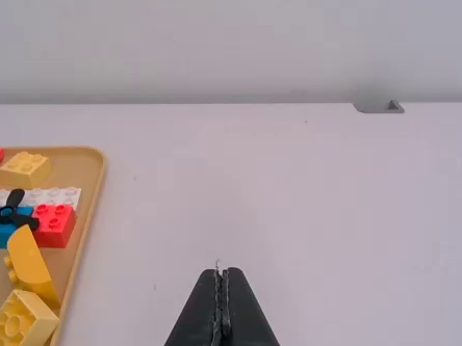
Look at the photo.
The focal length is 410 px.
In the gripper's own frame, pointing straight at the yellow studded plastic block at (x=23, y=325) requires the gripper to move down.
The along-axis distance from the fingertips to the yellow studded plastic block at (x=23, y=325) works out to 105 millimetres.
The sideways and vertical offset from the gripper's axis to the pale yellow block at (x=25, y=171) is 190 millimetres left and 128 millimetres down.
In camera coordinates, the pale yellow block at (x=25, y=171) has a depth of 401 millimetres.
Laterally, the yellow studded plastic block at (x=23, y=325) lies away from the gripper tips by 120 millimetres left.
